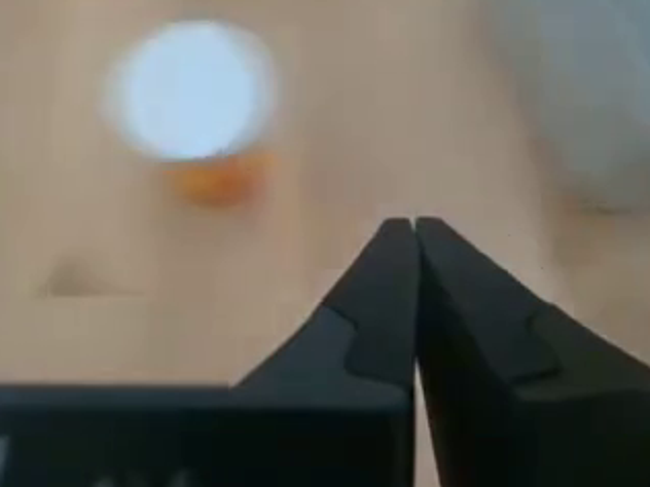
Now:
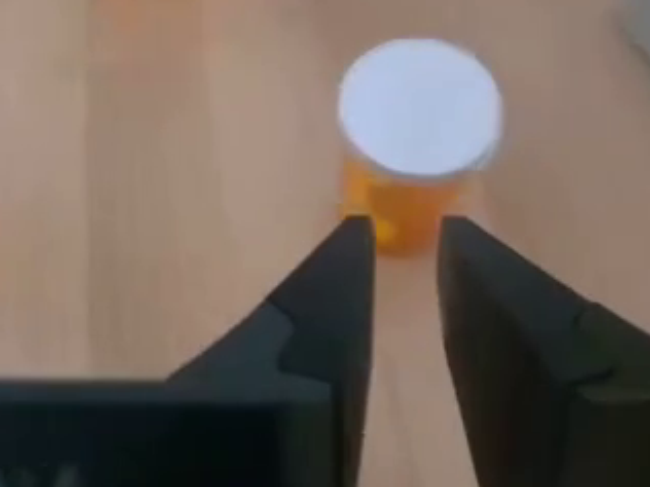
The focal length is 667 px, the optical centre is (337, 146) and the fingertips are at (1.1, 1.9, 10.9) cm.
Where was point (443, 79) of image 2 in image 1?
[208, 69]
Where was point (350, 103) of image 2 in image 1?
[130, 82]
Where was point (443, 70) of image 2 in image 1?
[211, 60]
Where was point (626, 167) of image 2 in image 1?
[438, 152]
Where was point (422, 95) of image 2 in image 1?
[195, 82]
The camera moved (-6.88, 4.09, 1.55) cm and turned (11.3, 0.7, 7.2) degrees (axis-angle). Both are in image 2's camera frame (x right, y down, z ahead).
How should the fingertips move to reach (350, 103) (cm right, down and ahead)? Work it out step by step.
In image 1: (130, 82)
Lens distortion: small
Corrected for the turn = (130, 82) rotated by (-11.3, -0.7, -7.2) degrees = (122, 241)
Shift in x = 122 − 350 = -228 px
Pixels from centre = 122 − 337 = -215 px
Depth = (focal length × move right − pixels from centre × move ahead) ÷ shift = (667 × (-6.88) − (-215) × 1.55) ÷ (-228) = (-4588.96 − (-333.25)) ÷ (-228) = -4255.71 ÷ (-228) = 18.7 cm
Right of the camera = (x − centre x) × depth ÷ focal length = (350 − 337) × 18.7 ÷ 667 = 0.4 cm
Down from the camera = (y − centre y) × depth ÷ focal length = (103 − 146) × 18.7 ÷ 667 = -1.2 cm
From the fingertips = (right, down, depth) − fingertips = (0.4, -1.2, 18.7) − (1.1, 1.9, 10.9) = (-0.7, -3.1, 7.8) cm
Between the fingers? no
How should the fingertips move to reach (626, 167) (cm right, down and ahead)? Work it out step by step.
In image 1: (438, 152)
Lens distortion: small
Corrected for the turn = (438, 152) rotated by (-11.3, -0.7, -7.2) degrees = (440, 272)
Shift in x = 440 − 626 = -186 px
Pixels from centre = 440 − 337 = 103 px
Depth = (focal length × move right − pixels from centre × move ahead) ÷ shift = (667 × (-6.88) − 103 × 1.55) ÷ (-186) = (-4588.96 − 159.65) ÷ (-186) = -4748.61 ÷ (-186) = 25.5 cm
Right of the camera = (x − centre x) × depth ÷ focal length = (626 − 337) × 25.5 ÷ 667 = 11.0 cm
Down from the camera = (y − centre y) × depth ÷ focal length = (167 − 146) × 25.5 ÷ 667 = 0.8 cm
From the fingertips = (right, down, depth) − fingertips = (11.0, 0.8, 25.5) − (1.1, 1.9, 10.9) = (9.9, -1.1, 14.6) cm
Between the fingers? no
